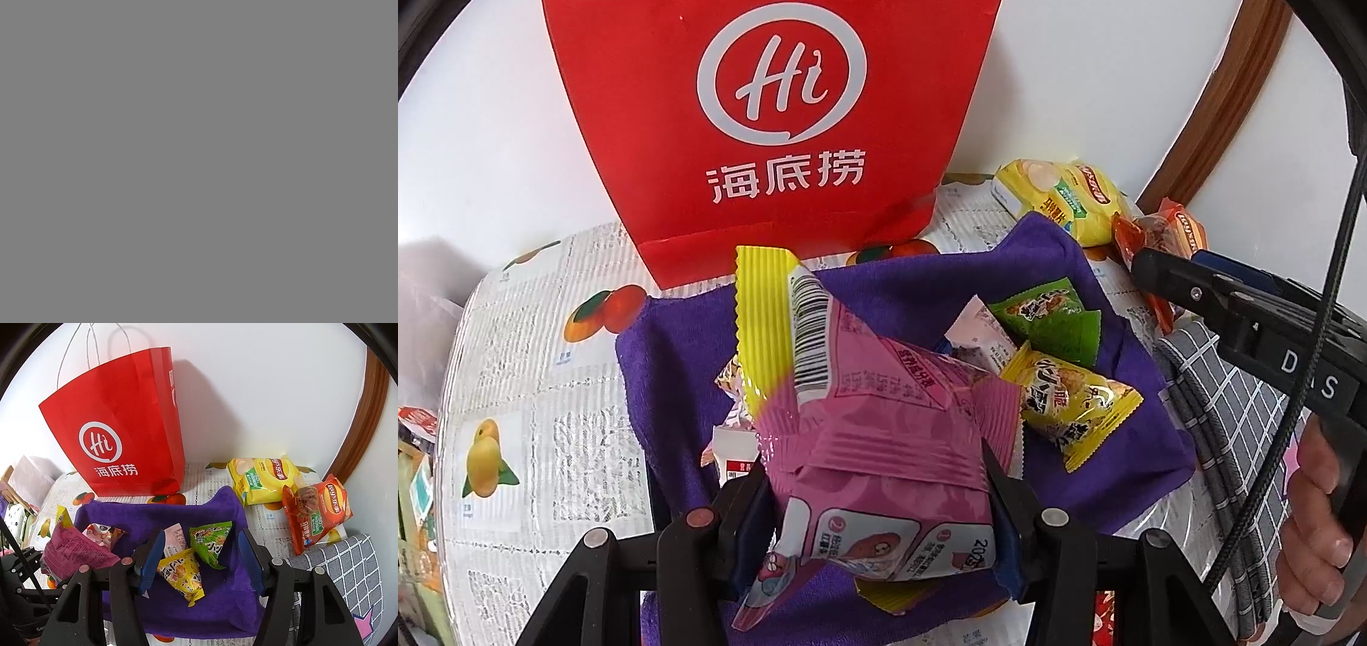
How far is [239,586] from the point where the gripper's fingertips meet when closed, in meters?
0.112

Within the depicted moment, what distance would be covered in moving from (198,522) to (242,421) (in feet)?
0.748

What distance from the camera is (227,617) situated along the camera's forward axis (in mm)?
163

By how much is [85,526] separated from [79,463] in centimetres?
13.0

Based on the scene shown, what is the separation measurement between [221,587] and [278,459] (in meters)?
0.276

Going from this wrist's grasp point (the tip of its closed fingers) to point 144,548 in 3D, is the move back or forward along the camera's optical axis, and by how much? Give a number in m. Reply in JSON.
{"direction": "back", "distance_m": 0.043}

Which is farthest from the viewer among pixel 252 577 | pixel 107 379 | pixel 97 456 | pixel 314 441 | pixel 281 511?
pixel 314 441

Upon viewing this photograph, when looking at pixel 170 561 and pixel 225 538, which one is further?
pixel 225 538

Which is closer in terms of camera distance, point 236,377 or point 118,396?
point 118,396

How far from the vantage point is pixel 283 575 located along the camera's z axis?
2.42 inches

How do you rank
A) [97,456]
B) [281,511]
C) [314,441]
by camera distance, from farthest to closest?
[314,441] > [281,511] > [97,456]

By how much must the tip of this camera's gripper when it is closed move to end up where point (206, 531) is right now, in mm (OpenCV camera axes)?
(7, 22, 95)

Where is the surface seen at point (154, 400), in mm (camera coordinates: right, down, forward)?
(-57, -110, 154)

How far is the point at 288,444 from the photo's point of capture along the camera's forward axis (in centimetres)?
33.3

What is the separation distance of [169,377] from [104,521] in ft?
0.952

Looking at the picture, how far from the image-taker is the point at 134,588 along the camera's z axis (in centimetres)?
6.0

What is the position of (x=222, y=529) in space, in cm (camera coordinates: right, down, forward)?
(3.2, 5.8, 22.6)

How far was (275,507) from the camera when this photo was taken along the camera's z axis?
29.3cm

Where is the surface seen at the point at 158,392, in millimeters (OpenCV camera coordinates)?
(-51, -118, 149)

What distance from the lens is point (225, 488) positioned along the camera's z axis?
0.269m

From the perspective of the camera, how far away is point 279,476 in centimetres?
28.5

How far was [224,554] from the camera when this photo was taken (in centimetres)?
22.6

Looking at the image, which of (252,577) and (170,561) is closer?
(252,577)

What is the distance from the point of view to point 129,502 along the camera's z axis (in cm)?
31.2

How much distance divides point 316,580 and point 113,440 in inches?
10.52

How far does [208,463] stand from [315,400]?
0.314m

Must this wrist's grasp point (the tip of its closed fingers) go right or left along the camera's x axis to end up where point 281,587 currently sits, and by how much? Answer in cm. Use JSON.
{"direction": "right", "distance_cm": 3.6}
